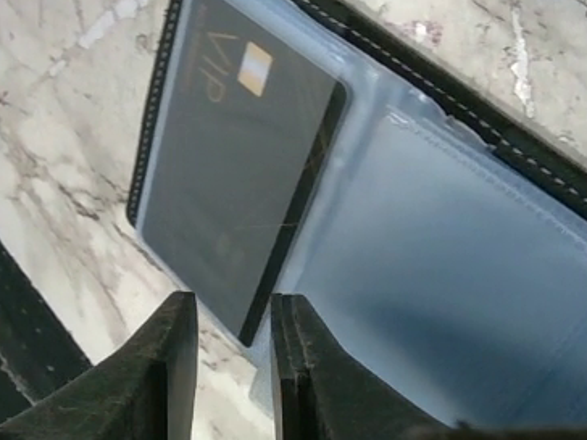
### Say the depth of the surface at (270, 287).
183 mm.

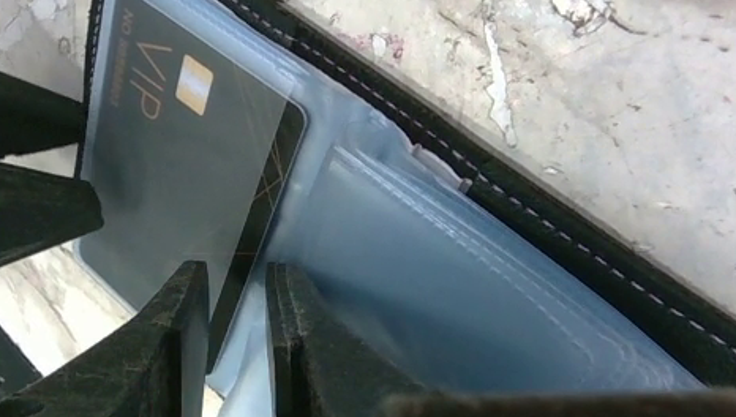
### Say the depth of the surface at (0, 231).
145 mm.

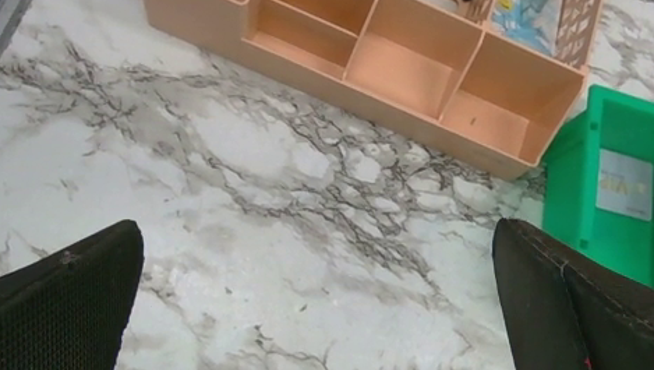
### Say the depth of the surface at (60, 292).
108 mm.

